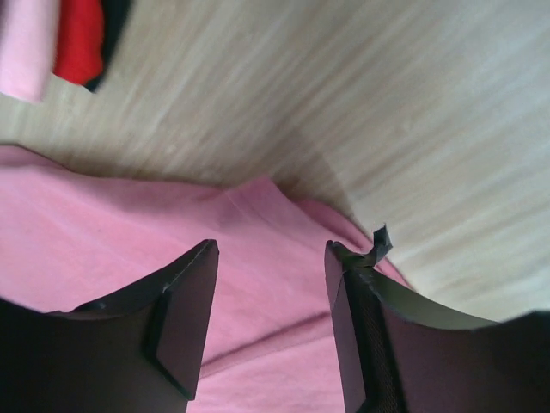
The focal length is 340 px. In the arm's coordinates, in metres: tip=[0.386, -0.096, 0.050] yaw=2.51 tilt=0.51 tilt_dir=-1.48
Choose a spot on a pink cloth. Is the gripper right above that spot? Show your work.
Pink cloth: at (81, 236)
Spot straight below the gripper: (289, 217)
Offset right in the image: about -0.162 m
Offset up in the image: about -0.050 m
Image right, in the arm's axes = (cos(yaw), sin(yaw)) = (cos(2.51), sin(2.51)) = (-0.807, 0.590)
Image up, in the arm's axes = (-sin(yaw), cos(yaw)) = (-0.590, -0.807)
Move = offset right * image right + offset up * image up = -0.162 * (-0.807, 0.590) + (-0.050) * (-0.590, -0.807) = (0.160, -0.055) m
Target = tip + move = (0.386, -0.096) + (0.160, -0.055) = (0.546, -0.151) m
Distance to move = sqrt(0.160^2 + (-0.055)^2) = 0.169 m
Lined up (within 0.02 m)? 0.169 >= 0.02, so no
